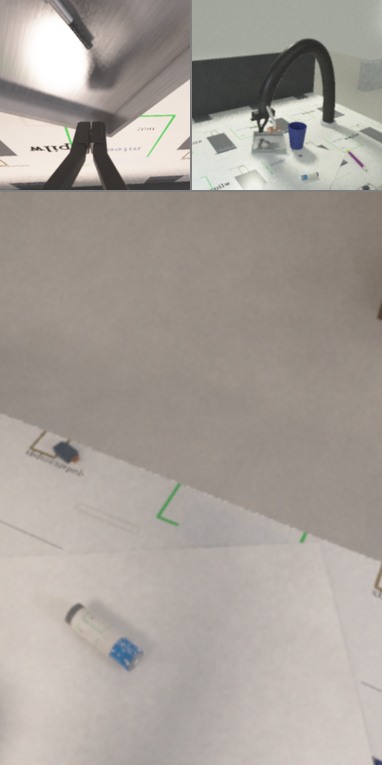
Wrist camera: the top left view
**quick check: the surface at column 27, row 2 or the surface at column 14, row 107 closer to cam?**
The surface at column 27, row 2

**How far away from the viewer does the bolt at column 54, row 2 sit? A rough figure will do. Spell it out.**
Eight centimetres

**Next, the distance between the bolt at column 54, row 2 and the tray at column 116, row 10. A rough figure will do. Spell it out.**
Three centimetres

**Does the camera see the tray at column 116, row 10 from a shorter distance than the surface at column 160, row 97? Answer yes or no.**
Yes

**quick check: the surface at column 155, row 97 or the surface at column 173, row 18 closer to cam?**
The surface at column 173, row 18

